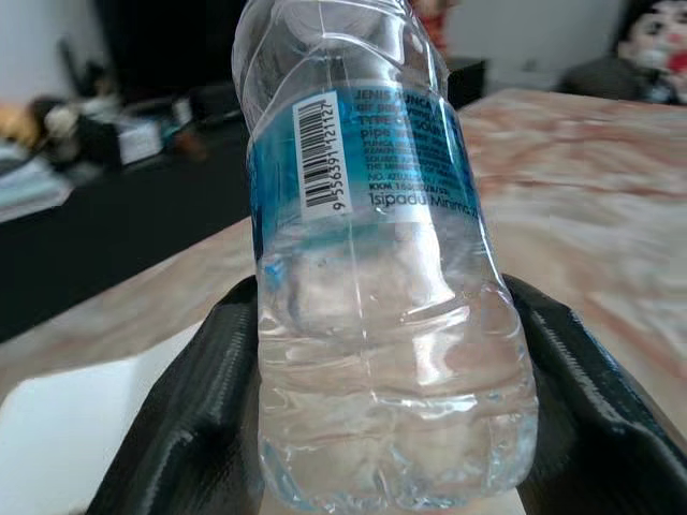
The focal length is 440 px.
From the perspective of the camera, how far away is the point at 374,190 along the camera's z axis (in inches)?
3.00

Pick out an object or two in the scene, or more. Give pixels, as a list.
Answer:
- clear plastic water bottle [376,279]

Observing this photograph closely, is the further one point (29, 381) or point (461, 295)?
point (29, 381)

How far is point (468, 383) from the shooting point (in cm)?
6.6

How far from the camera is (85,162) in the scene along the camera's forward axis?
927mm

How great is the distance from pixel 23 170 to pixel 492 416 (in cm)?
96.9

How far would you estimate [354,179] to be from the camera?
0.08m

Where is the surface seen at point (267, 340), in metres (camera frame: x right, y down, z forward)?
(-0.013, 0.014, 0.072)

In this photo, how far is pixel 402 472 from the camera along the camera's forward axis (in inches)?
2.52

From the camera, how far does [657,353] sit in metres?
0.23

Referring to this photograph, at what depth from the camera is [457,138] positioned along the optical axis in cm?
9.2

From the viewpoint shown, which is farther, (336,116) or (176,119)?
(176,119)

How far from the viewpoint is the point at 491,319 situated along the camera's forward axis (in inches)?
2.84

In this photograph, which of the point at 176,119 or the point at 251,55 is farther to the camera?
the point at 176,119

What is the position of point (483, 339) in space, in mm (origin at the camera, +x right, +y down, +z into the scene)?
(22, 14, 70)

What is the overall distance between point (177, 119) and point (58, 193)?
422mm

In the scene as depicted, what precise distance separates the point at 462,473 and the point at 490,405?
1.1cm
